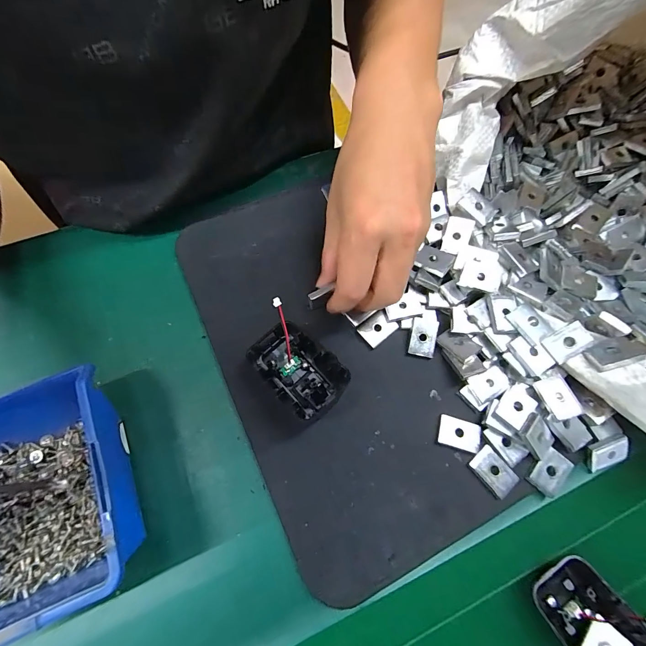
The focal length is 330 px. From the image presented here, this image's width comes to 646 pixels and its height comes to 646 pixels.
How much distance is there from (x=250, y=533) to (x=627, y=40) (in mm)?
531

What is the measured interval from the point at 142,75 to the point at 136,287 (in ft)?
0.500

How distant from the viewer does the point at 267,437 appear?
9.12 inches

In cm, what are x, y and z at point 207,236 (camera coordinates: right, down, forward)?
(-9.8, -7.3, 28.2)

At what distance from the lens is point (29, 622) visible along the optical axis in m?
0.146

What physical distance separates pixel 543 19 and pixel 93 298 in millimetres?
387

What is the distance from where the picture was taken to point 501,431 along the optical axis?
227mm

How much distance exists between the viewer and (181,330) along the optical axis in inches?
10.25

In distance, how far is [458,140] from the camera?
274 millimetres

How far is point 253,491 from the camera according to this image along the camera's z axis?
223 millimetres

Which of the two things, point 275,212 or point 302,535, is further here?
point 275,212

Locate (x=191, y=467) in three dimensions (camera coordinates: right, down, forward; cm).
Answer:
(-8.9, 9.8, 22.6)

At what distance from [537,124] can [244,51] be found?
27.7 cm

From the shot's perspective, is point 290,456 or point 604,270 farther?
point 604,270

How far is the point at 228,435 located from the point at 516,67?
343 mm

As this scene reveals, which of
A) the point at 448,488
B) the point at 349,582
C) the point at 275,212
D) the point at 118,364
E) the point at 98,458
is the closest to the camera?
the point at 98,458

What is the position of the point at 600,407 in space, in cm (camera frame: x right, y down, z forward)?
(19.5, 5.9, 23.3)

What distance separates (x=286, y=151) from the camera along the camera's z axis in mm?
314

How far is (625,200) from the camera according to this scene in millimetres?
286

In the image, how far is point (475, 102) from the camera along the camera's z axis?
27.1 cm

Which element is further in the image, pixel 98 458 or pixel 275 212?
pixel 275 212

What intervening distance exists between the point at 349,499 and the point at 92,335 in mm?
228

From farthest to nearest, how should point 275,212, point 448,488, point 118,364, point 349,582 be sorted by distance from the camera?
point 275,212 > point 118,364 > point 448,488 > point 349,582
